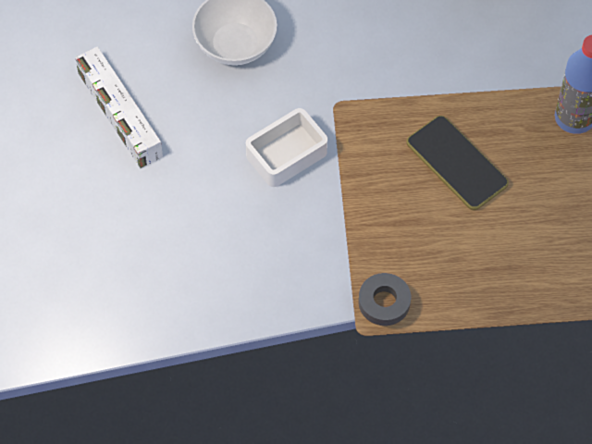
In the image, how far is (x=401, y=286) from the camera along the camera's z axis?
8.057ft

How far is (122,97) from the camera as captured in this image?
2.568 metres

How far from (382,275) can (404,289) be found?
0.121ft

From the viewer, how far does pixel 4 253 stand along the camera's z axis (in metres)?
2.500

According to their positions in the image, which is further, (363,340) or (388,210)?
(363,340)

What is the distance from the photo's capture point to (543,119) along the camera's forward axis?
2604mm

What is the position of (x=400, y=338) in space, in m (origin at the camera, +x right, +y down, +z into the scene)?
(0.200, 0.223, 3.482)

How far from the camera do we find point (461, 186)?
2.542m

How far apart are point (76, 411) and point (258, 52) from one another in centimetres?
106.7

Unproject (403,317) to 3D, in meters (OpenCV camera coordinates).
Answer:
(0.146, 0.129, 2.452)

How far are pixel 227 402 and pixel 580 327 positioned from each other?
27.37 inches

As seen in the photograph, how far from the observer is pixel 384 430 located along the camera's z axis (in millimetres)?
3392

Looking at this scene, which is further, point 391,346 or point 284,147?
point 391,346

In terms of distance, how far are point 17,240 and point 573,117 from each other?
2.617ft

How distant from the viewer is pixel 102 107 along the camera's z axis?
2600 mm

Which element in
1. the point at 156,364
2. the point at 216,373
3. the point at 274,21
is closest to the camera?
the point at 156,364

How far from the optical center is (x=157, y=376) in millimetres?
3443
